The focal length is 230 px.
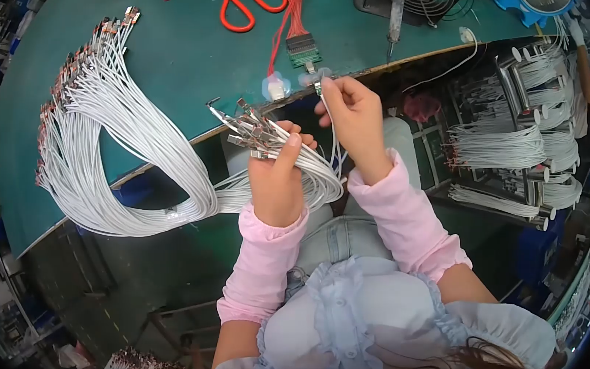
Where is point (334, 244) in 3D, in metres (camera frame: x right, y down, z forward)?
(0.066, 0.102, 0.365)

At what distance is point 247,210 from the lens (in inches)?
10.55

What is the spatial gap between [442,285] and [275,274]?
0.701 feet

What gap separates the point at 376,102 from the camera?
22.3cm

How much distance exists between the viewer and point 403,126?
1.880ft

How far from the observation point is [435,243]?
0.854 ft

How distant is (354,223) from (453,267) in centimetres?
21.5

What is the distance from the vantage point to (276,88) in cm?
24.3

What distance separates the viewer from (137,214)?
318mm

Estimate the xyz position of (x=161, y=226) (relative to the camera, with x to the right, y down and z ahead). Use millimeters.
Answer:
(-242, 81, 358)

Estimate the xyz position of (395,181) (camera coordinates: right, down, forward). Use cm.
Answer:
(11.5, -0.2, 24.1)

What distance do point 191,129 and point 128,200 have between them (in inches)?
38.50

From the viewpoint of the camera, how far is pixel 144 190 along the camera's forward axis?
3.278 ft

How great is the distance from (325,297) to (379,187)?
0.462 ft

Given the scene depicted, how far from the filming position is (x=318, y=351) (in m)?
0.186

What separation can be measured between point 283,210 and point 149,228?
273mm

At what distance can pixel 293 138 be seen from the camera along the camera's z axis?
0.771ft

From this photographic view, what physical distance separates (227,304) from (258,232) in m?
0.151
